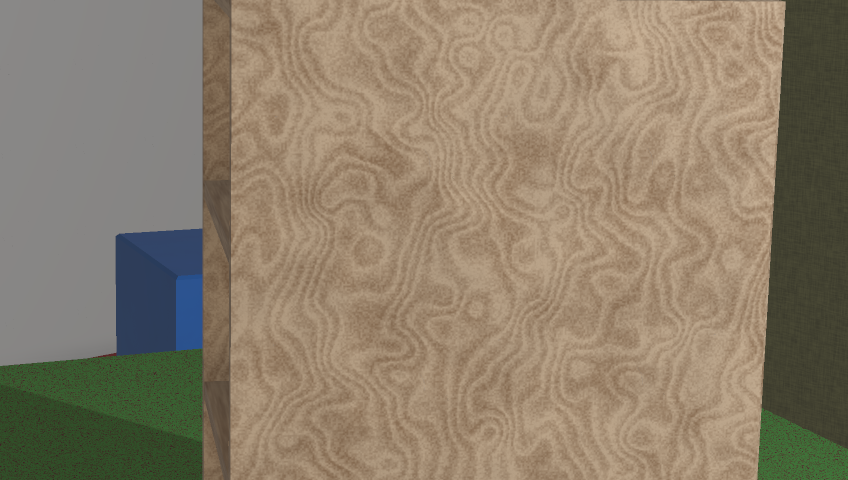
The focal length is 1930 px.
Report the depth value at the spot at pixel (261, 91).
(a) 1062 millimetres (b) 489 millimetres
a

I'd like the distance from the camera to the spot at pixel (777, 477).
(a) 754 millimetres (b) 1630 millimetres (c) 7611 millimetres (d) 3522 millimetres
b

How much distance separates the camera from the spot at pixel (428, 445)?
(a) 1121 millimetres (b) 609 millimetres
a

Give me the depth of the spot at pixel (759, 291).
(a) 525 millimetres (b) 1138 millimetres (c) 242 millimetres
b

For this image, determine the depth of the spot at pixel (551, 425).
(a) 1132 millimetres (b) 1822 millimetres
a

Is it more than 2000 millimetres from the camera to the spot at pixel (719, 479)?
(a) Yes (b) No
b

Distance of the spot at pixel (719, 479) relative to the spot at pixel (261, 91)?
(a) 551 millimetres (b) 363 millimetres (c) 157 millimetres (d) 239 millimetres
b

